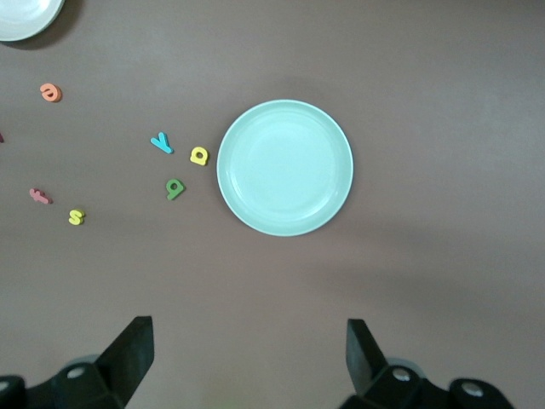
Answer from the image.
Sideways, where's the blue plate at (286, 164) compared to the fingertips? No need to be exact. Roughly 3 cm to the right for the blue plate at (286, 164).
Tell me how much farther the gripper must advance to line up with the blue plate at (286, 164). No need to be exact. 35 cm along the approach axis.
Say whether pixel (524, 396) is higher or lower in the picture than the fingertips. Pixel (524, 396) is lower in the picture.
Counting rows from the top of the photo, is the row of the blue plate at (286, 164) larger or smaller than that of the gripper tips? The row number is smaller for the blue plate at (286, 164).
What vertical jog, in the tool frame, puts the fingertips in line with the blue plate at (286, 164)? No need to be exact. The gripper's vertical error to the blue plate at (286, 164), expressed in its own frame, is 8 cm up.
